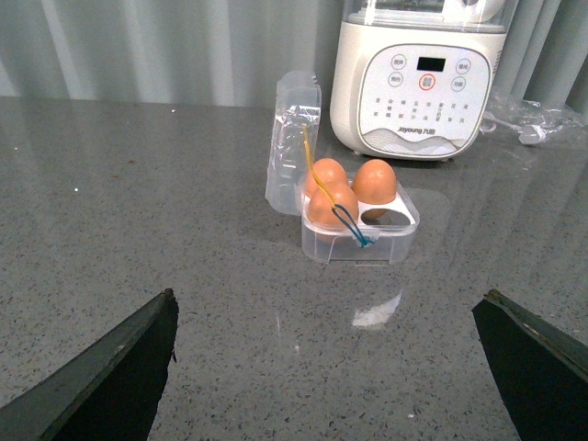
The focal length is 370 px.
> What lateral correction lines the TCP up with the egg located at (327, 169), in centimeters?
Something like 2.2 cm right.
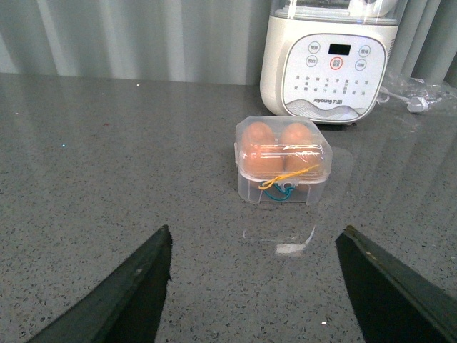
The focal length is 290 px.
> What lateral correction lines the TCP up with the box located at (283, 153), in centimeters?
Something like 4.8 cm right.
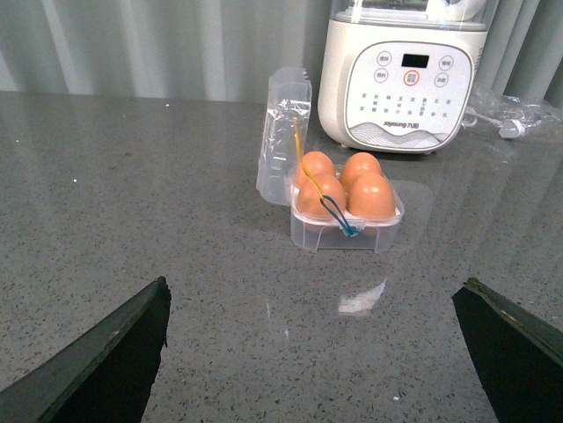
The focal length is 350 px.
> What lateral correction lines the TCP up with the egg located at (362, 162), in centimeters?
Something like 7.1 cm right.
